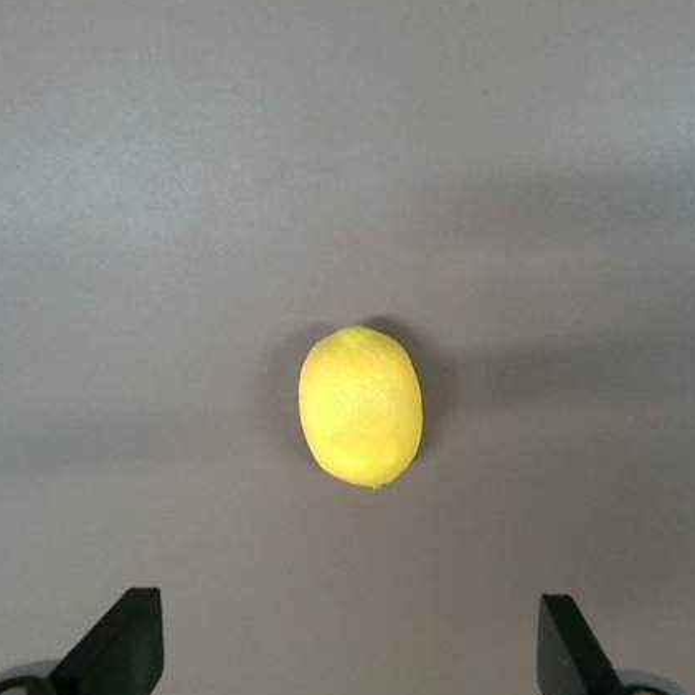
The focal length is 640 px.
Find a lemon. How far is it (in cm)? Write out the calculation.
Position in the image: (362, 403)
Edge pixels: (360, 324), (360, 486)
Apparent span = 486 - 324 = 162 px
True span ≈ 8.2 cm
Distance = focal length * true span / apparent span = 640 * 8.2 / 162 = 32.4 cm
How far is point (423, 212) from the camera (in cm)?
33.6
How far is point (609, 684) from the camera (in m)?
0.12
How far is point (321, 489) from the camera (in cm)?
38.1
